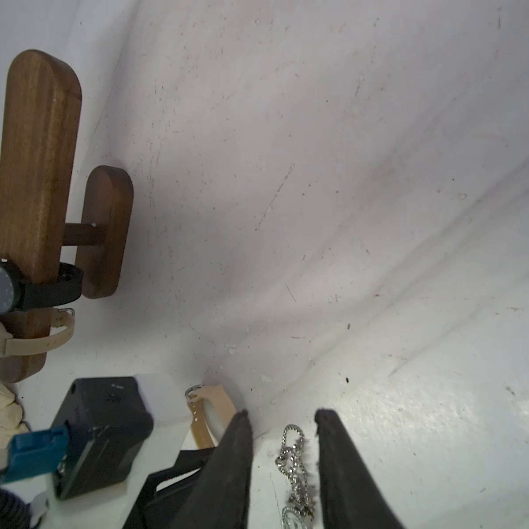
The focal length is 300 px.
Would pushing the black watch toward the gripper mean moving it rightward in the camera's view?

Yes

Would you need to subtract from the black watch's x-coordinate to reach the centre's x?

No

